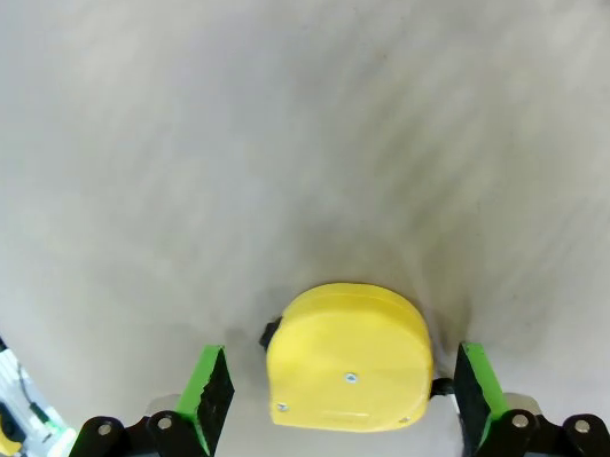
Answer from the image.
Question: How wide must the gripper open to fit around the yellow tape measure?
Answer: Somewhere near 5.5 cm.

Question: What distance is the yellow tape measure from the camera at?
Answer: 13.0 cm, roughly.

